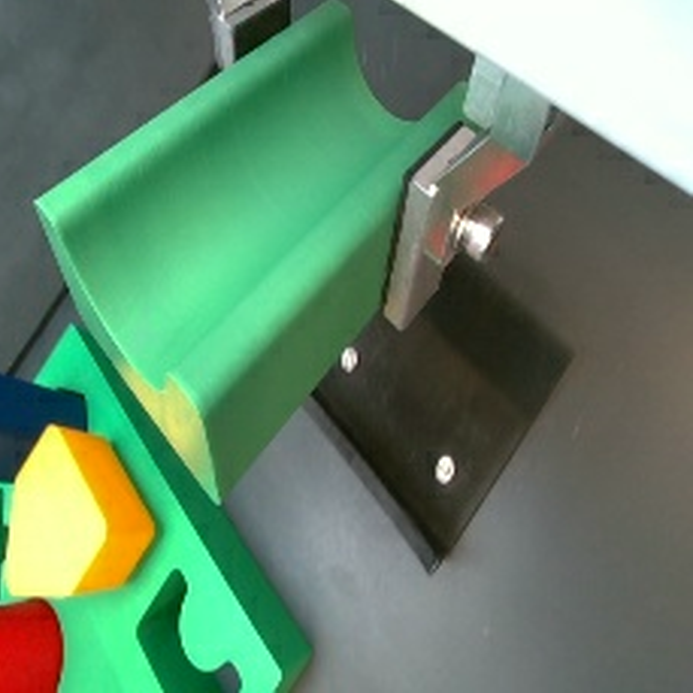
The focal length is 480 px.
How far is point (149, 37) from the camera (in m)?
0.39
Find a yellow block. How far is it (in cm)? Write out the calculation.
Location: (77, 522)
Opposite edges: (13, 511), (146, 511)
Size in the image = 146 - 13 = 133 px
Actual size ≈ 6.9 cm
Distance = focal length * actual size / size in the image = 480 * 6.9 / 133 = 24.9 cm
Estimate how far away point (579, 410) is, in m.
0.26
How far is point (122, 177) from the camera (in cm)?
11.5
